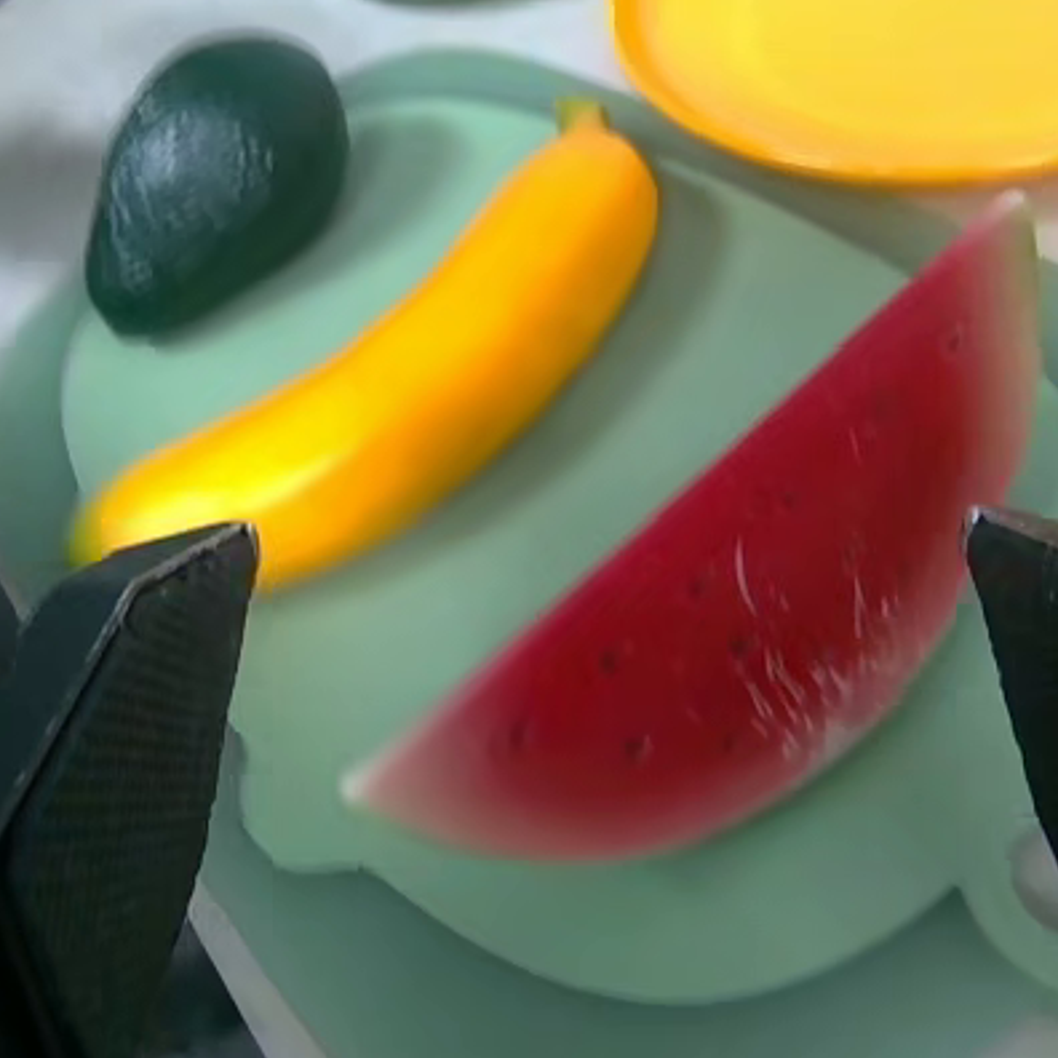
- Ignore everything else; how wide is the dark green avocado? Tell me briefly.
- Somewhere near 57 millimetres.
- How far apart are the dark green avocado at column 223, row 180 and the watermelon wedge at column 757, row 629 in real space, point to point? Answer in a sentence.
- It's about 190 millimetres.
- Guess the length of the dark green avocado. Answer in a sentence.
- It's about 89 millimetres long.
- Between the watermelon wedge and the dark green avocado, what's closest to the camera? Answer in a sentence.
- The watermelon wedge is in front.
